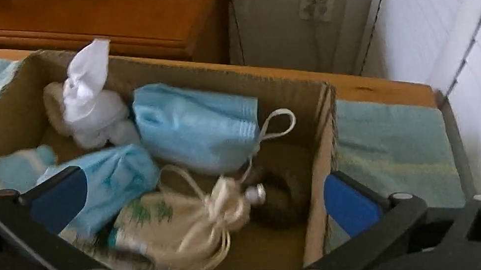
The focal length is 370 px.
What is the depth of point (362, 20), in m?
0.84
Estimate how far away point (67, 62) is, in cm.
26.6
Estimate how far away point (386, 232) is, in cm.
7.0
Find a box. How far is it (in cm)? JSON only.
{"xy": [14, 123], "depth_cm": 25.0}
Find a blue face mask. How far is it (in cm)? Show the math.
Location: (209, 132)
Opposite edges: (205, 173), (217, 93)
Size in pixels = √((217 − 205)² + (173 − 93)²) = 81 px
Physical size ≈ 5.4 cm
Depth = focal length × physical size / size in pixels = 370 × 5.4 / 81 = 24.7 cm
